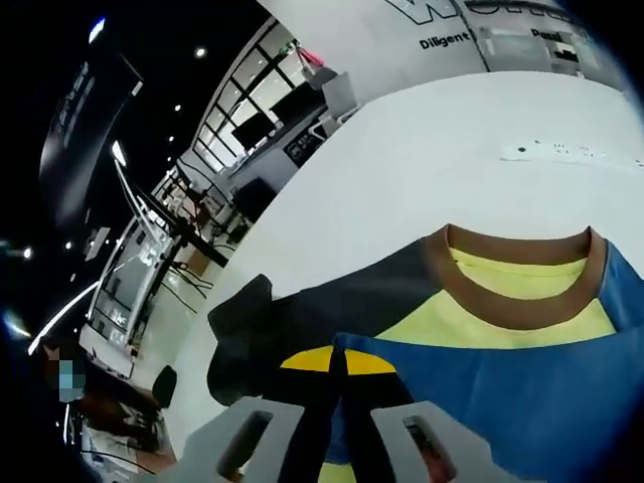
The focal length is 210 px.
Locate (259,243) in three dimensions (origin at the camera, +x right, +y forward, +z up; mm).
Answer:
(-136, 366, 16)

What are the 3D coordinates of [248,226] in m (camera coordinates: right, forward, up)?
(-1.256, 2.883, 0.365)

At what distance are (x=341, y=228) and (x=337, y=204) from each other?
5.7 cm

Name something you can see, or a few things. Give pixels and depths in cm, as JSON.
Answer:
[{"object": "brown collar", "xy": [513, 297], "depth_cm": 9.2}, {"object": "table", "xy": [423, 171], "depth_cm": 22.7}]

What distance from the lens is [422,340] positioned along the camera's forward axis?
11.5 cm

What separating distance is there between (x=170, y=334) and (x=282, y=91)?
175.24 inches

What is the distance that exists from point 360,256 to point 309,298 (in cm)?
6.4

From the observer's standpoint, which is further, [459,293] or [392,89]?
[392,89]

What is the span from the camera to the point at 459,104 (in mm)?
296

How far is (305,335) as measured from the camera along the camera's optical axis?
173mm

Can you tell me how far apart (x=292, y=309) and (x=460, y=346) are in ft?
0.511

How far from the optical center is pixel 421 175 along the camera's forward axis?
224mm

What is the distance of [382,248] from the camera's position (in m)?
0.190

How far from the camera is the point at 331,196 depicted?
0.313m

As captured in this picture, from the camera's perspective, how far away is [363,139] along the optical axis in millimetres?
412

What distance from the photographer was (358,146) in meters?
0.395

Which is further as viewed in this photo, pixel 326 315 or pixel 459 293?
pixel 326 315

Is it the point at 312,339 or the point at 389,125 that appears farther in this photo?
the point at 389,125
